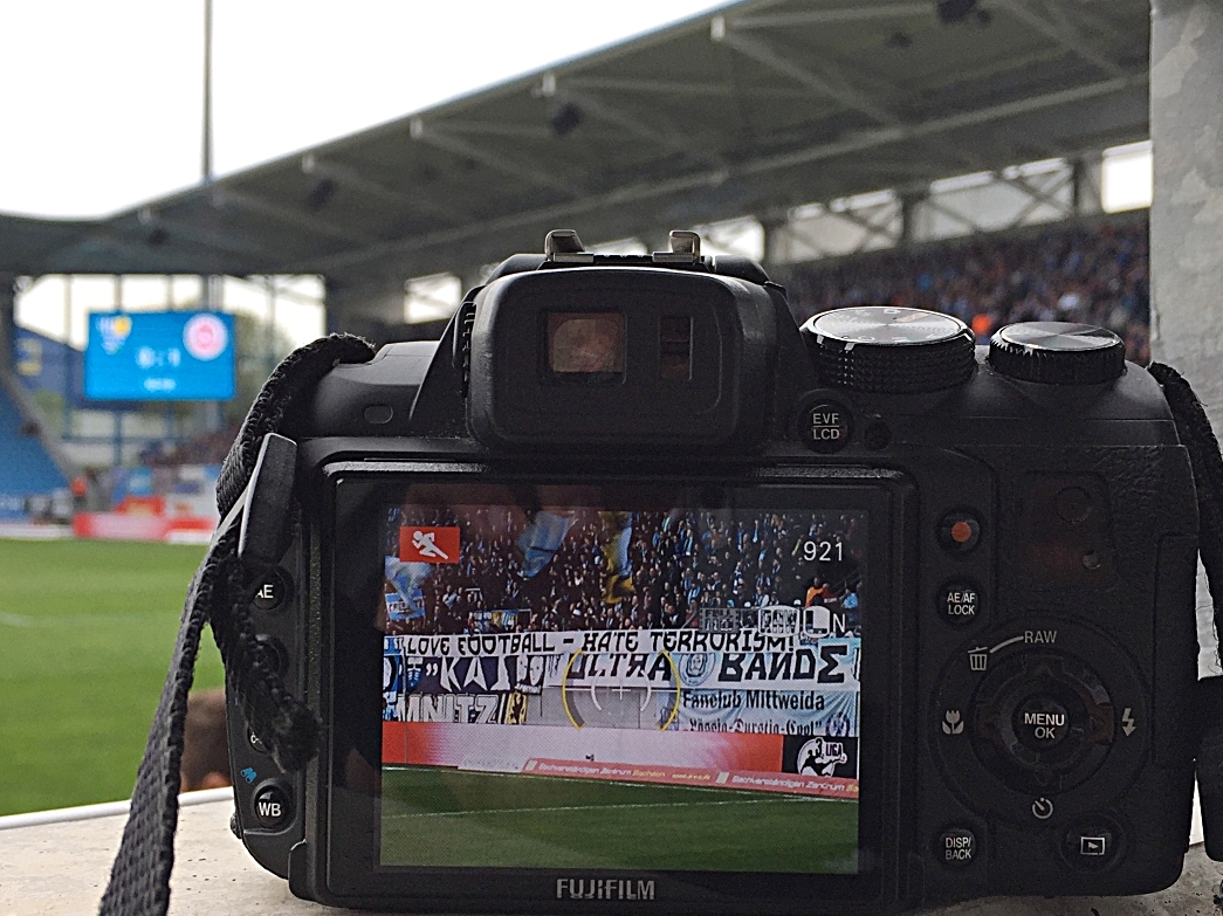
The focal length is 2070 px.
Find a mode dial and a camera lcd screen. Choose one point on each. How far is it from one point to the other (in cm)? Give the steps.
Mode dial: at (891, 349), depth ≈ 26.9 cm
Camera lcd screen: at (618, 680), depth ≈ 27.0 cm
Gap in the image plane ≈ 5.6 cm
Depth gap = 27.0 - 26.9 = 0.1 cm
Total distance = √(gap in the image plane² + depth gap²) = √(5.6² + 0.1²) = 5.6 cm
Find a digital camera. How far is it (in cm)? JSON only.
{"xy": [729, 605], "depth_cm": 26.9}
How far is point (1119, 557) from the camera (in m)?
0.270
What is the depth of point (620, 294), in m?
0.262
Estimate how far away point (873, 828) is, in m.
0.271
